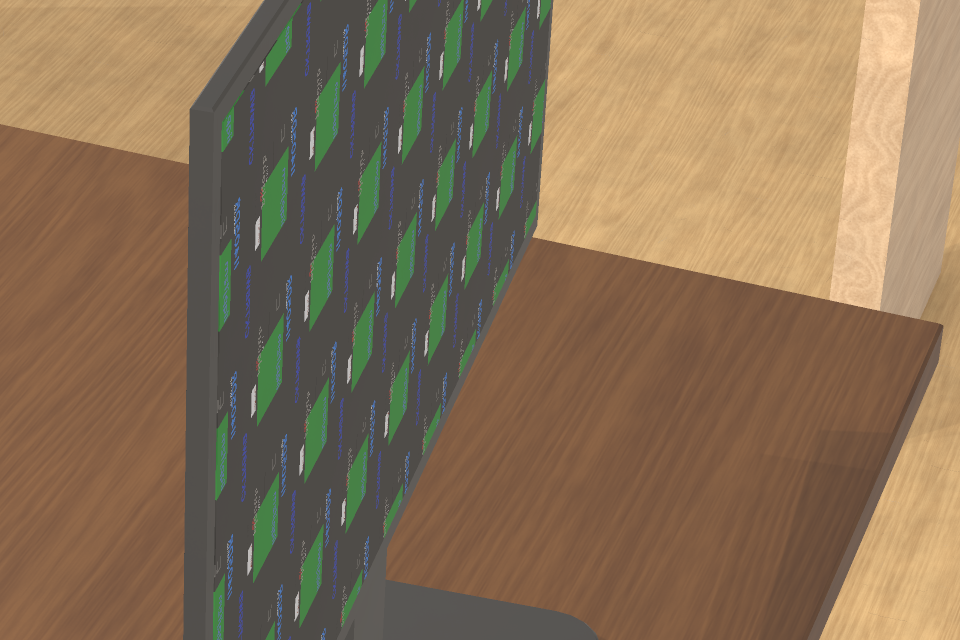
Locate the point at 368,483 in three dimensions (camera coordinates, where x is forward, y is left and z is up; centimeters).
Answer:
(145.4, 4.6, -6.7)

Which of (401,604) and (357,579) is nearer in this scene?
(357,579)

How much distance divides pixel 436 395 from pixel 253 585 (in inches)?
12.04

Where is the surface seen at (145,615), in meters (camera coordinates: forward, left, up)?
(1.662, 0.158, -0.139)

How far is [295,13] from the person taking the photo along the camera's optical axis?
119.6cm

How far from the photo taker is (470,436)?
1809mm

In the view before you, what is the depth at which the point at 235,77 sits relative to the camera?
1.135 meters

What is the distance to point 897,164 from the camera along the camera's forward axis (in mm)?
2867

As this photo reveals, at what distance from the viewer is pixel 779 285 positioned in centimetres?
324.7

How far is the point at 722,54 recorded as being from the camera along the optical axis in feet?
11.958

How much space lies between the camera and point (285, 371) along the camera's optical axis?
1.271m

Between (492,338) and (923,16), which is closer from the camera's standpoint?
(492,338)

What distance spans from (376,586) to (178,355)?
336 mm

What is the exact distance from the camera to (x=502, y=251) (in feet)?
5.500

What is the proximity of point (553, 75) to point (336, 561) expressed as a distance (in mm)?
2199

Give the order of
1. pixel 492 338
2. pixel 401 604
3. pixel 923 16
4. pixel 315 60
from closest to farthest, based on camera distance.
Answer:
1. pixel 315 60
2. pixel 401 604
3. pixel 492 338
4. pixel 923 16

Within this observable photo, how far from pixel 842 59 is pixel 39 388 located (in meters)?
1.945

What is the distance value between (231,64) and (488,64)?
0.428 meters

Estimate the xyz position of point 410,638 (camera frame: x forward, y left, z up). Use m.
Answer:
(1.641, 0.032, -0.148)

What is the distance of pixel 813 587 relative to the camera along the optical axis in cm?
171.1

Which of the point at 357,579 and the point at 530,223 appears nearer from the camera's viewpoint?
the point at 357,579

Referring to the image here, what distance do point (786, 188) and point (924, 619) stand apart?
2.306 ft

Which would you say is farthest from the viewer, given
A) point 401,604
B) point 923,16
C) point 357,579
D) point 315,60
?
point 923,16
